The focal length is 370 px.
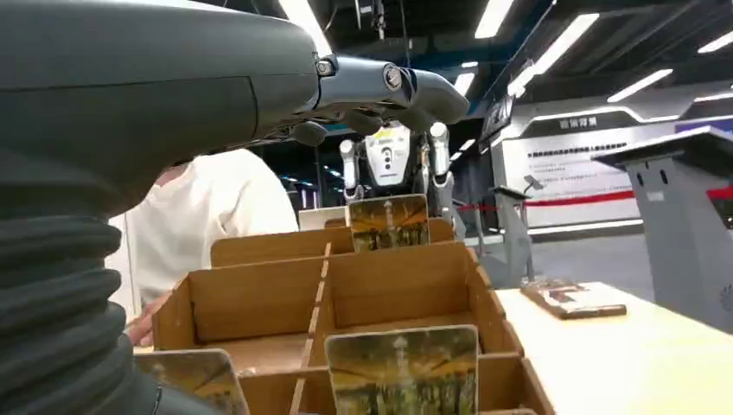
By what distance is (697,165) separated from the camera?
40.64 inches

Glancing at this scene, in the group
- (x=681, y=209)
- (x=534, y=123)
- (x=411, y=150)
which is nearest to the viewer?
(x=681, y=209)

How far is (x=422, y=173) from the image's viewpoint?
188.2 cm

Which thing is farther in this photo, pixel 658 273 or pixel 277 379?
pixel 658 273

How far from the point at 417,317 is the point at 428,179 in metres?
1.64

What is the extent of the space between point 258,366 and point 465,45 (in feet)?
11.33

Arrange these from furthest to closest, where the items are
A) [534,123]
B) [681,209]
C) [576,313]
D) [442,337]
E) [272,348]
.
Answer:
1. [534,123]
2. [681,209]
3. [576,313]
4. [272,348]
5. [442,337]

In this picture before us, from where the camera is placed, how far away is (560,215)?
4.31 metres

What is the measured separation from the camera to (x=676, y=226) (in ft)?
3.47

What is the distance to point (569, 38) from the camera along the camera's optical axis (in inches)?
111.88

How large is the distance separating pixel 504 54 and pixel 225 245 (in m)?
3.38

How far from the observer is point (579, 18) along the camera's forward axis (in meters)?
2.62

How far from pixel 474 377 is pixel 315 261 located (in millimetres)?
143

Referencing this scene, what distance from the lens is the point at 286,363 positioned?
0.22 meters

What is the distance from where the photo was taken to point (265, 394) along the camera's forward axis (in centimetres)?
16.9

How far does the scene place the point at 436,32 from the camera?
3.01 meters

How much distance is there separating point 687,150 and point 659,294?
1.479 ft

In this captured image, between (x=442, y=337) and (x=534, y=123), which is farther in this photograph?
(x=534, y=123)

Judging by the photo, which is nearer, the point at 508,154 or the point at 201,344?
the point at 201,344

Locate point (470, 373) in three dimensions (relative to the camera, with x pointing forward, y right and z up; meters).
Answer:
(0.137, 0.036, -0.061)

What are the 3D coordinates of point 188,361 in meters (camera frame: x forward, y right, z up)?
(0.133, -0.067, -0.055)

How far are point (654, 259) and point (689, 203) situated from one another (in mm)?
218

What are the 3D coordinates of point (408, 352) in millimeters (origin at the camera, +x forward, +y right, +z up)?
(135, 13, -52)
